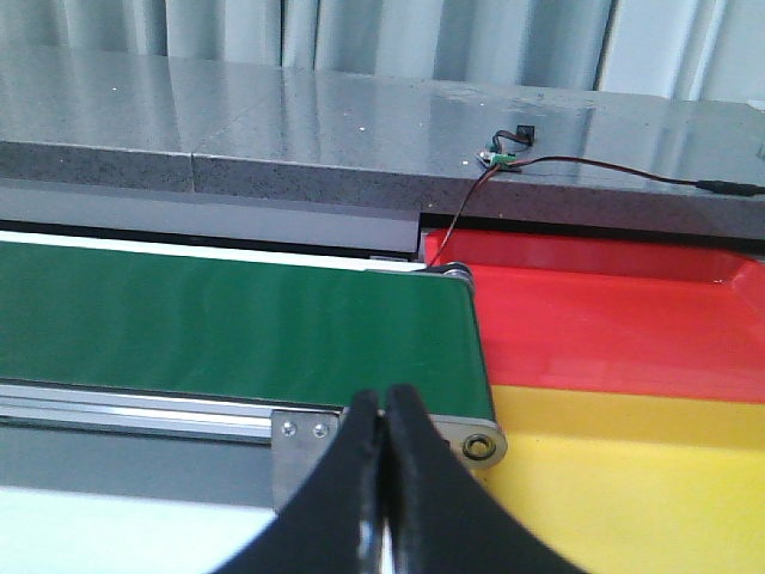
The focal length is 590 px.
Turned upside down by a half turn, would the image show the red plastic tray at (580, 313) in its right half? No
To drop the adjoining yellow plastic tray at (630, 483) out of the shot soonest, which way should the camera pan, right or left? Left
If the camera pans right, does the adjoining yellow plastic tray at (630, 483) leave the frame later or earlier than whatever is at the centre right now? Later
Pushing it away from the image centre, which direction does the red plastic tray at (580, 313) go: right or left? Right
